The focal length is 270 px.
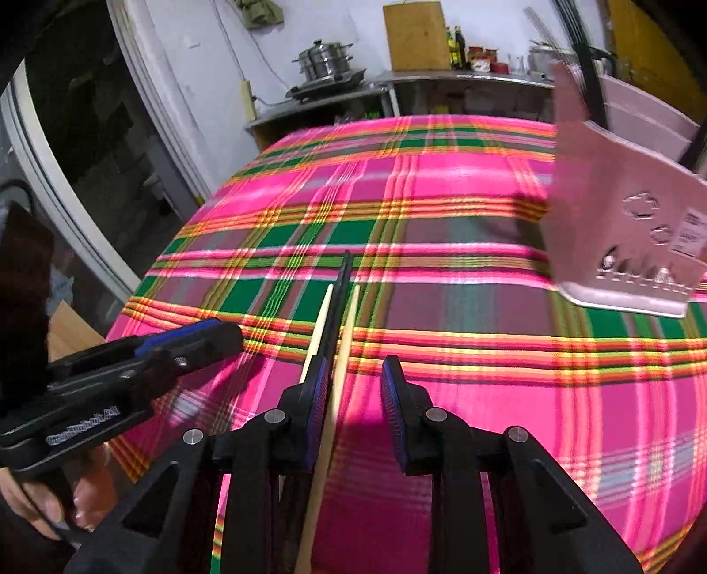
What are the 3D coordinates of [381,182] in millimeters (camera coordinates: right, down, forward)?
(32, -124, 276)

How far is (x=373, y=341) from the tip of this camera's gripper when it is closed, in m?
0.035

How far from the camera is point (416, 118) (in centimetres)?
43.4

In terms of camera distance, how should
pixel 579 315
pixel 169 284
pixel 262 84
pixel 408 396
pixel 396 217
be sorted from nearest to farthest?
pixel 408 396 → pixel 579 315 → pixel 396 217 → pixel 169 284 → pixel 262 84

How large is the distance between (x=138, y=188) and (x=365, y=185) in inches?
122.13

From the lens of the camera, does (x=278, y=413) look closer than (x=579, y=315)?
Yes

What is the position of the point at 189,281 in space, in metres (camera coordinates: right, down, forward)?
(-0.177, -0.017, 0.259)

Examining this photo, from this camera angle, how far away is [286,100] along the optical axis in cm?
126.0

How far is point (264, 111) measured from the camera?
1185 millimetres

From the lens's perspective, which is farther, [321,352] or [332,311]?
[332,311]

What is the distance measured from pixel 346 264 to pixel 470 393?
130mm

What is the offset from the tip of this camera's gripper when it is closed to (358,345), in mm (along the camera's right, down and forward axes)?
(3, -7, 33)

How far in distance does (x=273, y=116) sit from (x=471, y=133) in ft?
3.674

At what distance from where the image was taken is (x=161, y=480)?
1.81 inches

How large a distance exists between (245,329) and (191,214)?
2.032 m

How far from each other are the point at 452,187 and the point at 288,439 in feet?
0.832

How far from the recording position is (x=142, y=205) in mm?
2229

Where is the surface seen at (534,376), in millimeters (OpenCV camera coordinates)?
(97, 43, 117)

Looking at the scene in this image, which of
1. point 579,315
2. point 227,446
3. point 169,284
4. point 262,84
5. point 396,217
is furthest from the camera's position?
point 262,84

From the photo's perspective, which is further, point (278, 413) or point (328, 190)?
point (328, 190)

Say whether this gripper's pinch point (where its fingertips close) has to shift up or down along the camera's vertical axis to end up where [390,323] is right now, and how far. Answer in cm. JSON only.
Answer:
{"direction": "up", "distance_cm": 2.0}

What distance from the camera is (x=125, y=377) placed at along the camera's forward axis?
68mm

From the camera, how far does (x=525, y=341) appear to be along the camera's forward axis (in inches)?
5.15

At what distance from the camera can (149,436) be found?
15.1 cm

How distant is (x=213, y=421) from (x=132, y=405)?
0.094m

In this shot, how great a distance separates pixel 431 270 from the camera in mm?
183

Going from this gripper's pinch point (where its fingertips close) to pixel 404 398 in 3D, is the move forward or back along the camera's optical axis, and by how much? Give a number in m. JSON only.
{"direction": "back", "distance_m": 0.039}
